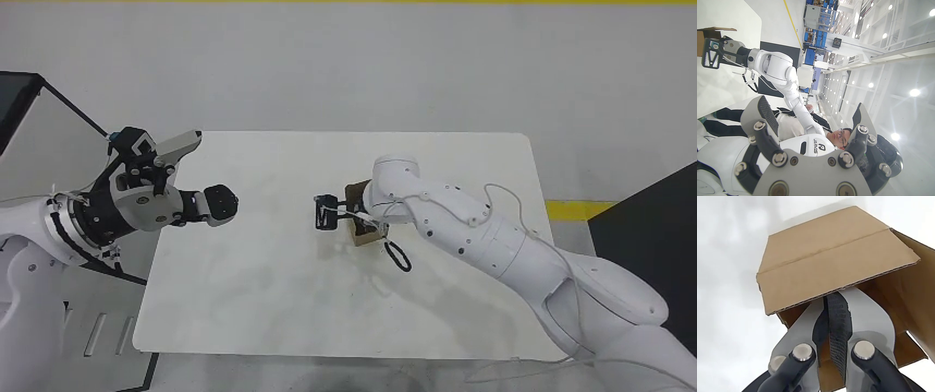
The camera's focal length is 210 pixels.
Q1. Which would the camera see as farther away: the spot at pixel (865,320) or the spot at pixel (742,264)?
a) the spot at pixel (742,264)
b) the spot at pixel (865,320)
A1. a

Q2. Which would the camera see as farther away: the spot at pixel (914,200) or the spot at pixel (787,349)?
a) the spot at pixel (914,200)
b) the spot at pixel (787,349)
A2. a

Q3. Which would the camera see as farther away: the spot at pixel (727,381) or the spot at pixel (816,277)?
a) the spot at pixel (816,277)
b) the spot at pixel (727,381)
A3. b

Q4. Please tell me the depth of the spot at pixel (824,323) as seen from the camera.
a) 11.3 centimeters
b) 5.6 centimeters
A4. a

Q5. Work out how far the spot at pixel (824,323) is from the spot at pixel (727,381).
a) 23.1 centimeters
b) 44.4 centimeters
c) 12.0 centimeters
A5. a

